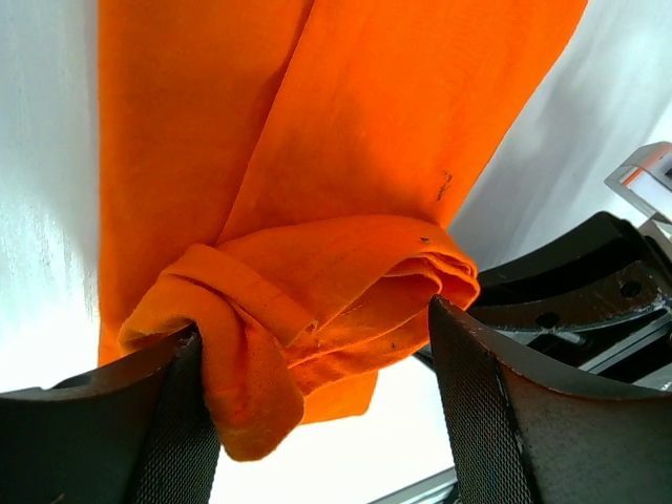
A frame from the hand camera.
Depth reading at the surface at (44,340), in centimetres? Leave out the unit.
14.5
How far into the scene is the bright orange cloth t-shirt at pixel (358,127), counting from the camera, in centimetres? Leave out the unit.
14.7
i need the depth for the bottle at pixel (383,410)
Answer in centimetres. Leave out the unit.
no bottle in view
